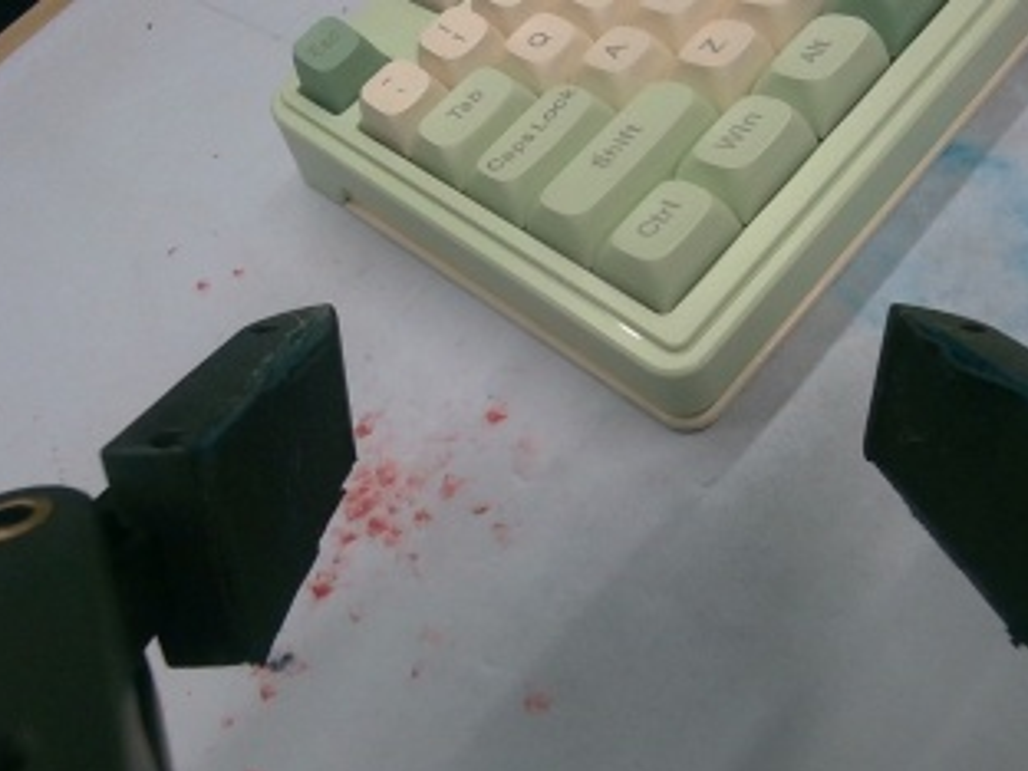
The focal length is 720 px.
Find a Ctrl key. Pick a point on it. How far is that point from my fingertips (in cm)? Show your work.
Where the fingertips would meet: pixel (605, 365), depth ≈ 10.8 cm
Ctrl key: pixel (667, 232), depth ≈ 12.5 cm
Forward = object depth - fingertip depth = 12.5 - 10.8 = 1.7 cm
Right of the fingertips ≈ 1.2 cm
Down from the fingertips ≈ -2.4 cm
Total distance = √(forward² + right² + down²) = √(1.7² + 1.2² + (-2.4)²) = 3.2 cm
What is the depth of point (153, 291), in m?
0.21
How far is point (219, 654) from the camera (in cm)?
7.5
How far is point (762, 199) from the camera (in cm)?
13.2
